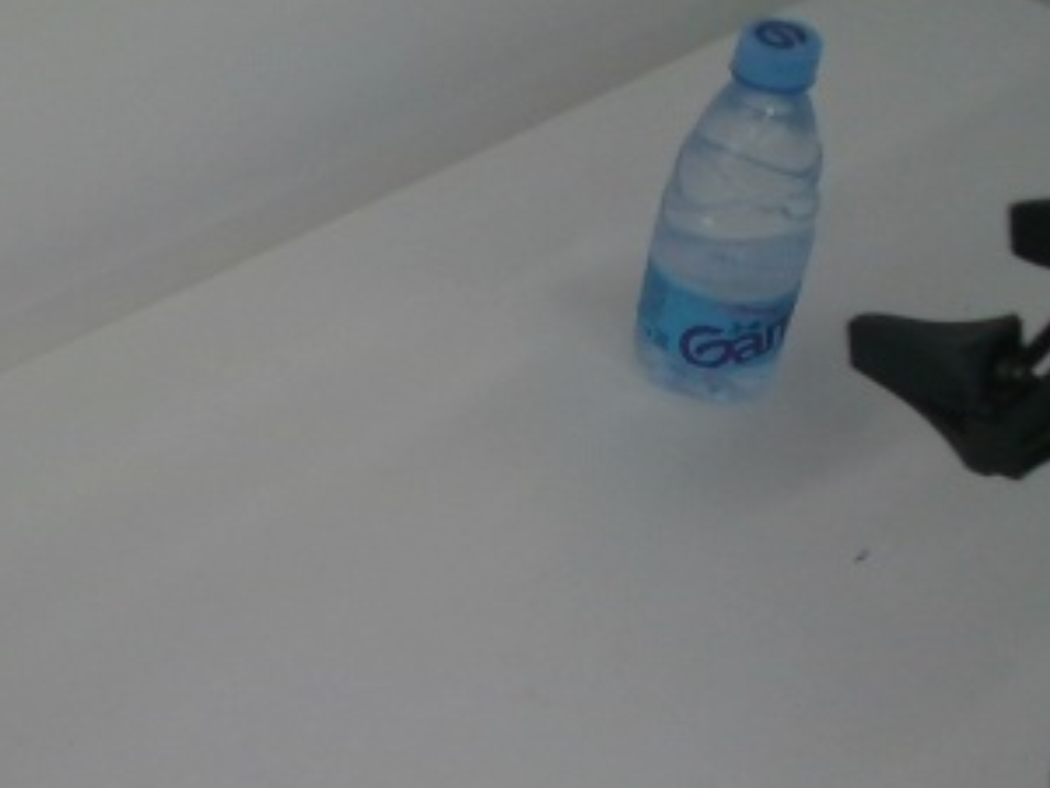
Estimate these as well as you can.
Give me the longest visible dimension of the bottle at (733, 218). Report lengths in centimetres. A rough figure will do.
15 cm
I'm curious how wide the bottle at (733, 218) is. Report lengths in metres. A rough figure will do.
0.06 m
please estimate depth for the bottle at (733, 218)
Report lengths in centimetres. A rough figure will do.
63 cm
